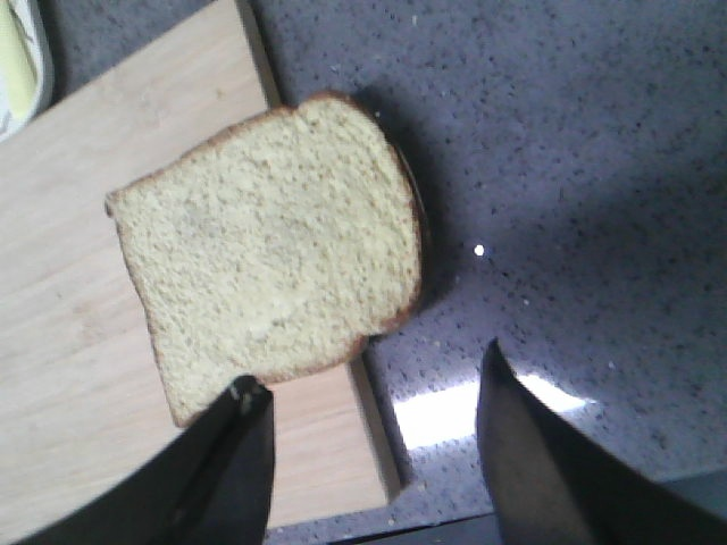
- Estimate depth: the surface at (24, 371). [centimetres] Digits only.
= 32.1
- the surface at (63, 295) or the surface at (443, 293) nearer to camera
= surface at (443, 293)
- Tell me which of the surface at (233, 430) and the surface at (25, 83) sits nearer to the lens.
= surface at (233, 430)
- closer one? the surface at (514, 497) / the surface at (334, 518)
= surface at (514, 497)
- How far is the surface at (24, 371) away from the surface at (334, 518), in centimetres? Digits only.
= 19.7
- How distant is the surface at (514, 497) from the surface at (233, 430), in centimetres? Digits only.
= 4.6
